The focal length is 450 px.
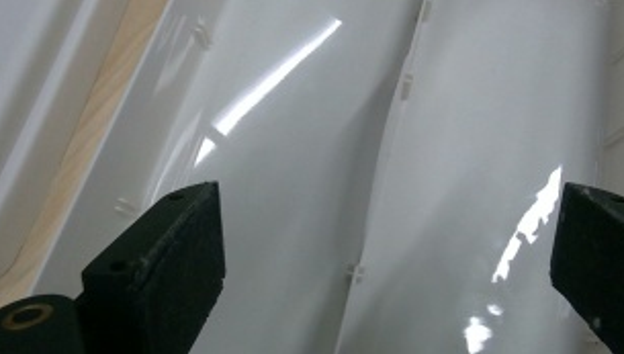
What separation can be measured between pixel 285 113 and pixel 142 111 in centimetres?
5.2

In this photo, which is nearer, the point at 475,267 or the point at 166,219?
the point at 166,219

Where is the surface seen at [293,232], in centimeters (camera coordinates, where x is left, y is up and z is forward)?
(0.6, -2.0, 16.3)

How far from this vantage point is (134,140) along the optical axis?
0.15 metres

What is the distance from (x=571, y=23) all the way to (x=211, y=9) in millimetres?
152

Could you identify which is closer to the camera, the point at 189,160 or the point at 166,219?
the point at 166,219

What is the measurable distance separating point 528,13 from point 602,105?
50 mm

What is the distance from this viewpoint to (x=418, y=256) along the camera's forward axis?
0.516ft

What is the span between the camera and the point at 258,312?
0.511ft

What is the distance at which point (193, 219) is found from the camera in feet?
0.28

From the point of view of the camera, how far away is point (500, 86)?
0.574 ft

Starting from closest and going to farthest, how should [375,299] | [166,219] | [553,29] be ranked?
[166,219]
[375,299]
[553,29]

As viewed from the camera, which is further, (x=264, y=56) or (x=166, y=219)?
(x=264, y=56)

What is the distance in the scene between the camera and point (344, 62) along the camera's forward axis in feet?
0.60

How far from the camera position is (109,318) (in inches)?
2.72

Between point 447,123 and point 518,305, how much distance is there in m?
0.07

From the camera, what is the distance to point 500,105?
0.17 m

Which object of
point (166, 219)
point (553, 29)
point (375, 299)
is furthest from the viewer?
point (553, 29)

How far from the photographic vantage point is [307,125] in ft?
0.57

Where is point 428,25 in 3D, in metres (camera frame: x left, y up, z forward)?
(-0.050, 0.064, 0.185)

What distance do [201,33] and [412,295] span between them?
0.13 metres

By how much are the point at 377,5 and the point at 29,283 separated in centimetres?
17.1

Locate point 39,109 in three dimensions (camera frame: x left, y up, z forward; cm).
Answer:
(9.4, 2.3, 16.2)
